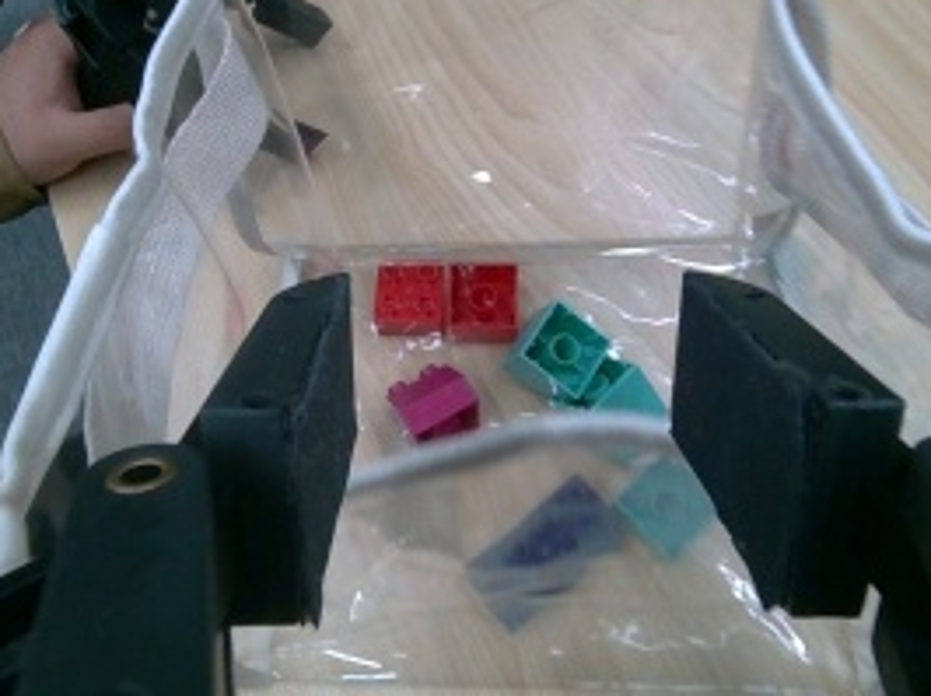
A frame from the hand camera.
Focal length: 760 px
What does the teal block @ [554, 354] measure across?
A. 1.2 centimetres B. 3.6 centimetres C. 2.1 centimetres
B.
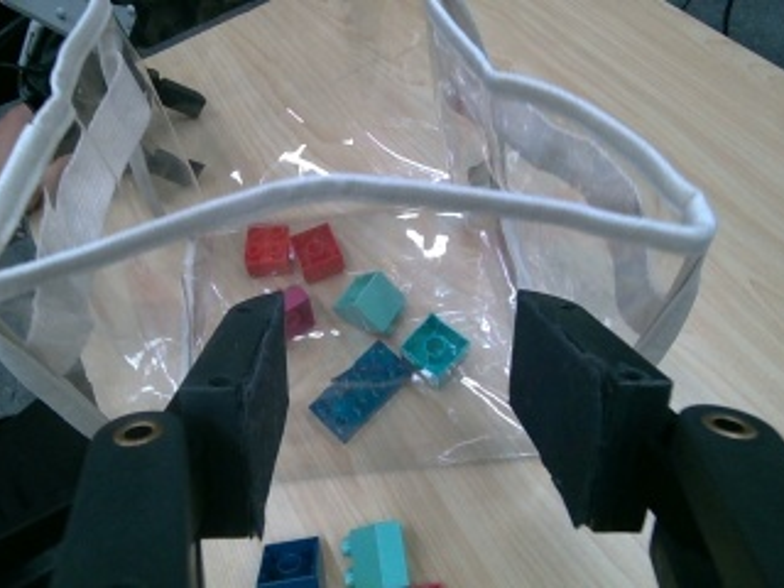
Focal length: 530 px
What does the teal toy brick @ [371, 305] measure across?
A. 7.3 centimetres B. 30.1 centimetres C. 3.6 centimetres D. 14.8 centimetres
C.
